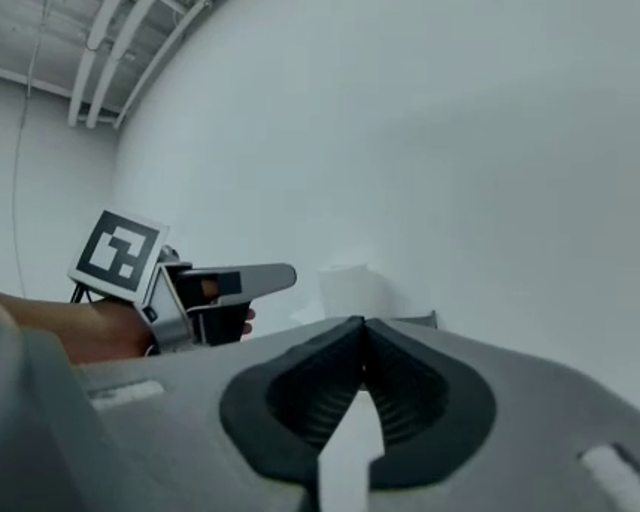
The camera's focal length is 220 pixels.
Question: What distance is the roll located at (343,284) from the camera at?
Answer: It's 33.0 cm away.

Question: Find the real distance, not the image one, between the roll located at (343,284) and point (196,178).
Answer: Roughly 63.7 cm in a straight line.

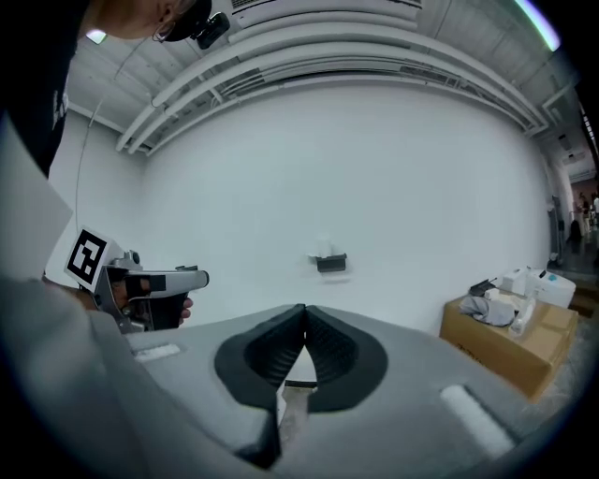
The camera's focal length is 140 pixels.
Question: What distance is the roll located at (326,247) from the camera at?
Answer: It's 77.8 cm away.

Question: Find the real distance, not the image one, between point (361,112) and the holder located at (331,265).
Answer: Roughly 115.5 cm in a straight line.

